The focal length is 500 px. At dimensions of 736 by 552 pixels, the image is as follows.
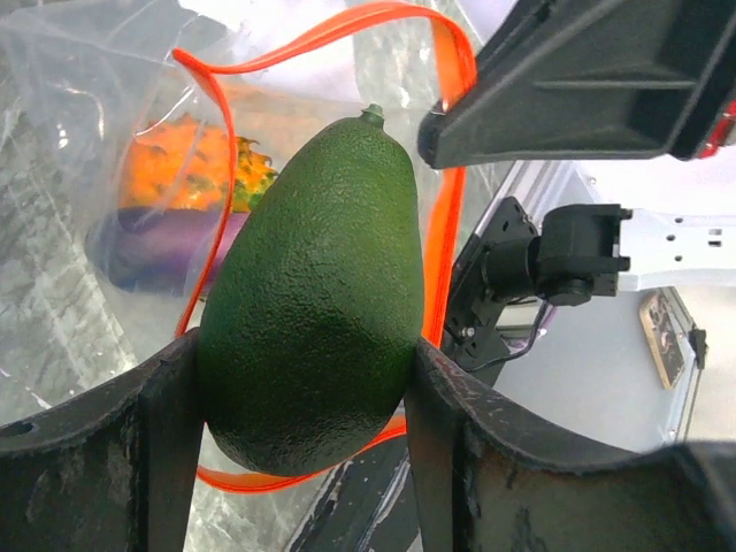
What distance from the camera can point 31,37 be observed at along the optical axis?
12.17 inches

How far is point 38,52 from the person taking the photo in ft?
1.019

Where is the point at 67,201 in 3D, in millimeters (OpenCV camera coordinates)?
(-199, -49, 312)

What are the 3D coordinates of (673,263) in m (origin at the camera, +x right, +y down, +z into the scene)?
(0.247, -0.010, 0.421)

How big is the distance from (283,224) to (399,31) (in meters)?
0.491

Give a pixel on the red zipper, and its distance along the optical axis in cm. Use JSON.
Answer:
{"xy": [441, 230], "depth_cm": 17.6}

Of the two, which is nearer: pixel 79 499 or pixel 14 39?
pixel 79 499

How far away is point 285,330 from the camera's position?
111 millimetres

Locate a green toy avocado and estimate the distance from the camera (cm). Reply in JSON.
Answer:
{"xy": [314, 311], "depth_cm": 11.1}

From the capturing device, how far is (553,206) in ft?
2.233

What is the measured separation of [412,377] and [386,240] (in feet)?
0.114

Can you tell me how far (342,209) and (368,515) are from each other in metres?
0.386

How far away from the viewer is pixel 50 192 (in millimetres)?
306

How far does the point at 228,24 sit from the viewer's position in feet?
1.317

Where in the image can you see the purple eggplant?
(153, 247)

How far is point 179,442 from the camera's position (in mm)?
105

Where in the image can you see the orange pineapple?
[181, 167]

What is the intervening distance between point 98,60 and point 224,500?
0.329 m

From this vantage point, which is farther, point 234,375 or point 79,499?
point 234,375

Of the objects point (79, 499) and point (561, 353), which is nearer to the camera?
point (79, 499)

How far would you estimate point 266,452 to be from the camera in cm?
11.8
